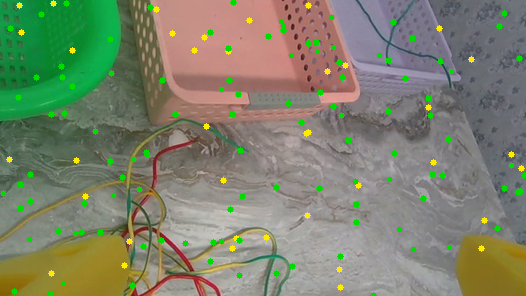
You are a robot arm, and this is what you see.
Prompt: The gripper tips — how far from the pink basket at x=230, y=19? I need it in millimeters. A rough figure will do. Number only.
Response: 367

